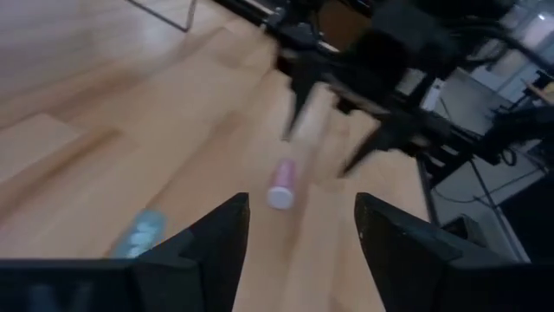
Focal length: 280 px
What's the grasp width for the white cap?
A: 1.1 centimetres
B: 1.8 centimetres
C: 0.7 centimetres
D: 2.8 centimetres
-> D
